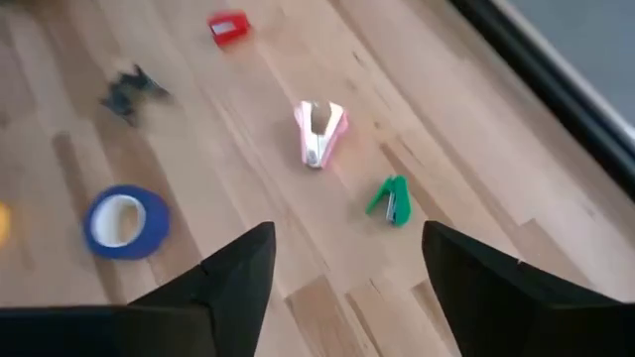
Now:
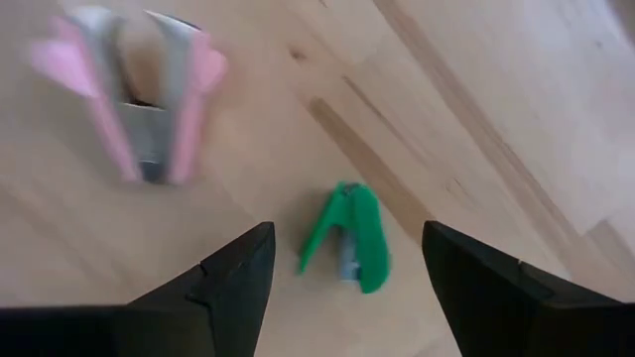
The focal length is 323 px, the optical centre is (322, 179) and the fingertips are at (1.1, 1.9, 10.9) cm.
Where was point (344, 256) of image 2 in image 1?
[388, 206]
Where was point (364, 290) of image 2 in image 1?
[397, 223]
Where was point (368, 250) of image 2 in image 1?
[400, 203]
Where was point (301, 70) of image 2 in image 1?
[378, 131]
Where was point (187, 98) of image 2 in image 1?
[334, 134]
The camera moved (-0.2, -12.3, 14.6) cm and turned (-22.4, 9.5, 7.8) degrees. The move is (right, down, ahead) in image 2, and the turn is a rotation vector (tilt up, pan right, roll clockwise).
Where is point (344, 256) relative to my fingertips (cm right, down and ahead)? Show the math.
Same point in image 1: (388, 206)
Lens distortion: small
Without the rotation = (388, 206) rotated by (22.4, -9.5, -7.8) degrees = (329, 71)
Parallax in y = 71 - 256 = -185 px
Pixels from centre = 71 - 179 = -108 px
Depth = (focal length * move down - pixels from centre * move ahead) / parallax = (323 * (-12.3) - (-108) * 14.6) / (-185) = (-3972.9 - (-1576.8)) / (-185) = -2396.1 / (-185) = 13.0 cm
Right of the camera = (x - centre x) * depth / focal length = (344 - 322) * 13.0 / 323 = 0.9 cm
Down from the camera = (y - centre y) * depth / focal length = (256 - 179) * 13.0 / 323 = 3.1 cm
Offset = (right, down, depth) - fingertips = (0.9, 3.1, 13.0) - (1.1, 1.9, 10.9) = (-0.2, 1.2, 2.1) cm
Would the fingertips close on that exact spot? no
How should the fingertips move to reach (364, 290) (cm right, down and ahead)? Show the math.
Same point in image 1: (397, 223)
Lens distortion: small
Without the rotation = (397, 223) rotated by (22.4, -9.5, -7.8) degrees = (340, 88)
Parallax in y = 88 - 290 = -202 px
Pixels from centre = 88 - 179 = -91 px
Depth = (focal length * move down - pixels from centre * move ahead) / parallax = (323 * (-12.3) - (-91) * 14.6) / (-202) = (-3972.9 - (-1328.6)) / (-202) = -2644.3 / (-202) = 13.1 cm
Right of the camera = (x - centre x) * depth / focal length = (364 - 322) * 13.1 / 323 = 1.7 cm
Down from the camera = (y - centre y) * depth / focal length = (290 - 179) * 13.1 / 323 = 4.5 cm
Offset = (right, down, depth) - fingertips = (1.7, 4.5, 13.1) - (1.1, 1.9, 10.9) = (0.6, 2.6, 2.2) cm
Would the fingertips close on that exact spot? no
